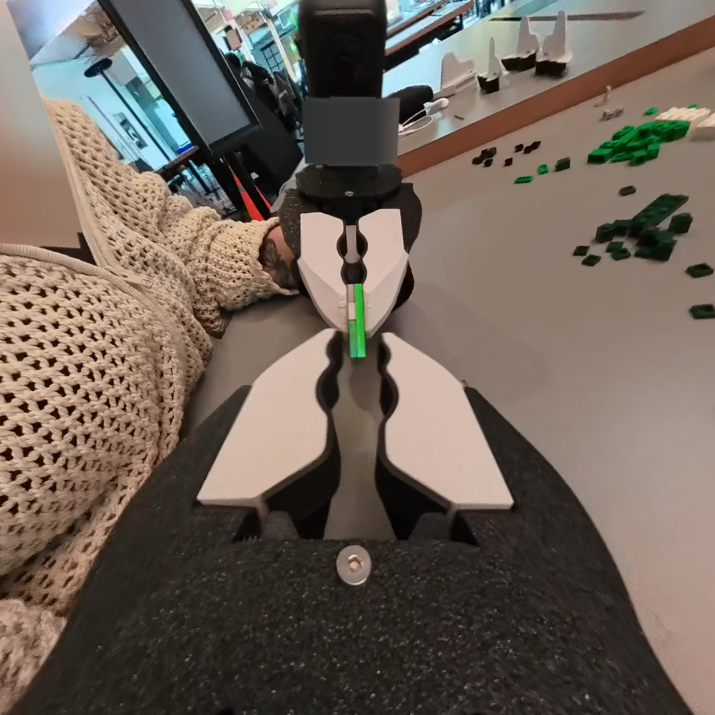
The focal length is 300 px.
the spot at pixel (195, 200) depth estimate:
337 cm.
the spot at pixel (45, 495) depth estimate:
16 cm.
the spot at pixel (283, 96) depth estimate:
388 cm.
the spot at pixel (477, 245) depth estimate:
28 cm.
